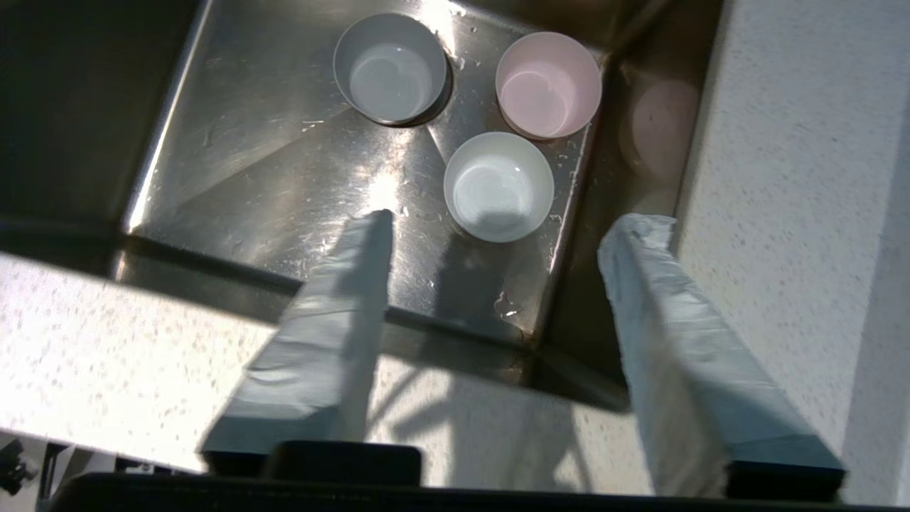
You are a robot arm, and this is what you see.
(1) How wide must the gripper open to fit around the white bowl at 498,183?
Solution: 5.1in.
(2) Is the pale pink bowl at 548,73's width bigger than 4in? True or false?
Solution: True.
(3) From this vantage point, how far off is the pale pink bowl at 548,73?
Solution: 22.4in.
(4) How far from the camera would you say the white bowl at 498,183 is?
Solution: 21.8in.
